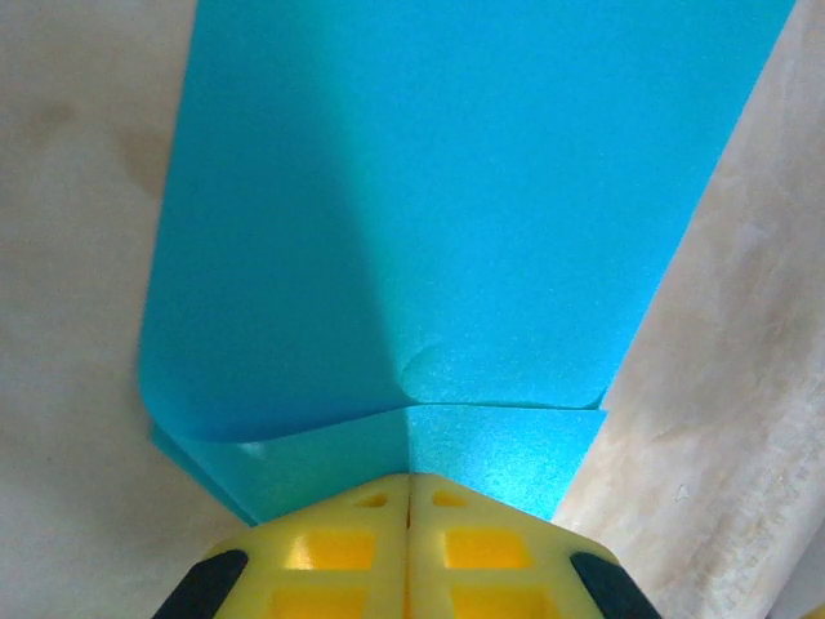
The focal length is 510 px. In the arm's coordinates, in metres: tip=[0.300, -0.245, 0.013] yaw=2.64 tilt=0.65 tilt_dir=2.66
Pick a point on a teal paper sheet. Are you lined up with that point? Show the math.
Teal paper sheet: at (431, 200)
Where the gripper would land if lowered straight down: (405, 495)
Offset right in the image ≈ 0.005 m
Offset up in the image ≈ 0.054 m
Image right, in the arm's axes = (cos(yaw), sin(yaw)) = (cos(2.64), sin(2.64)) = (-0.877, 0.481)
Image up, in the arm's axes = (-sin(yaw), cos(yaw)) = (-0.481, -0.877)
Move = offset right * image right + offset up * image up = 0.005 * (-0.877, 0.481) + 0.054 * (-0.481, -0.877) = (-0.030, -0.045) m
New position = tip + move = (0.300, -0.245) + (-0.030, -0.045) = (0.270, -0.290) m
Length of the move = sqrt((-0.030)^2 + (-0.045)^2) = 0.054 m
Lined up (within 0.02 m)? 0.054 >= 0.02, so no
